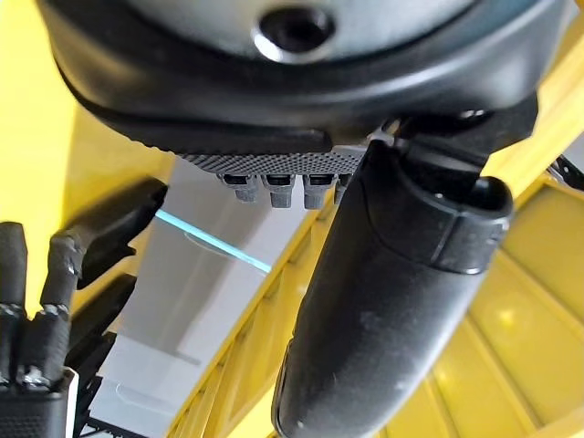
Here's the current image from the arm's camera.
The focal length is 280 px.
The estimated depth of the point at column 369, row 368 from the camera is 2.9 in.
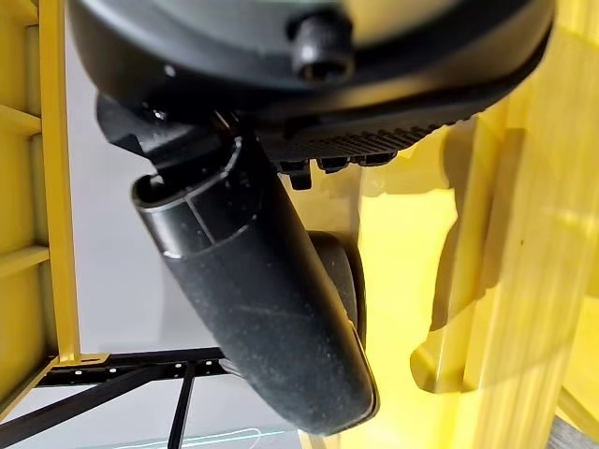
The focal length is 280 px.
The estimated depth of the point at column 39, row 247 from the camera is 16.7 in.
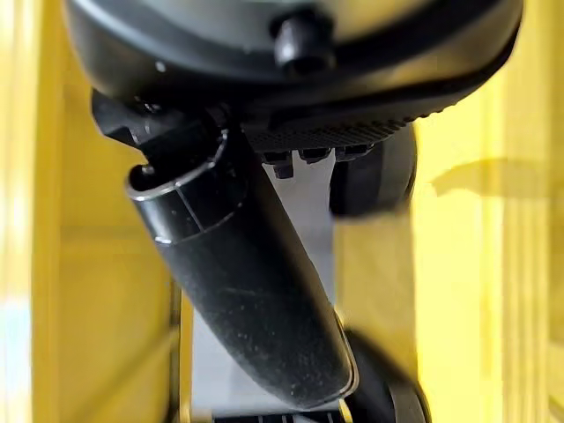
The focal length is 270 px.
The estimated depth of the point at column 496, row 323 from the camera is 8.1 in.
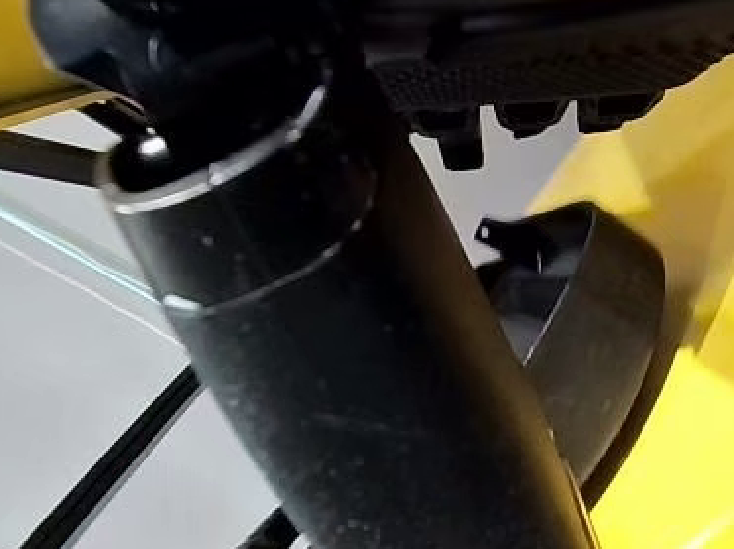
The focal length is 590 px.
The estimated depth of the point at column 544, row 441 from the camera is 2.7 in.
